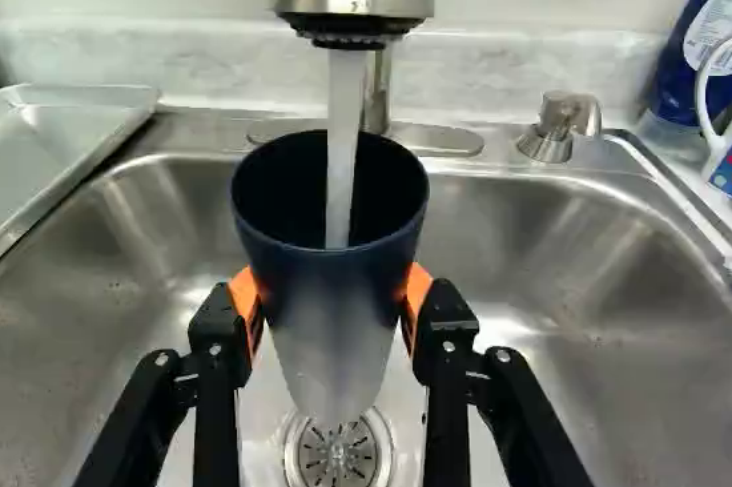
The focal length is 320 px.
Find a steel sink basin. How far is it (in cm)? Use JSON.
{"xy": [584, 268], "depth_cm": 32.2}
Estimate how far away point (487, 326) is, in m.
0.399
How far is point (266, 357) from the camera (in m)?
0.394
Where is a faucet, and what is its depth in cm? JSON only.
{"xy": [546, 141], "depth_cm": 32.8}
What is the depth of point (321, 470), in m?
0.324
